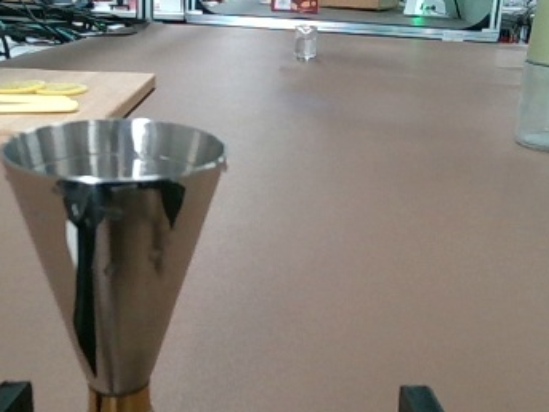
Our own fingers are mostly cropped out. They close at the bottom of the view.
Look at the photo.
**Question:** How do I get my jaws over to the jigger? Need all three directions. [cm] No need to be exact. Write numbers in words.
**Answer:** one centimetre to the left; six centimetres up; six centimetres back

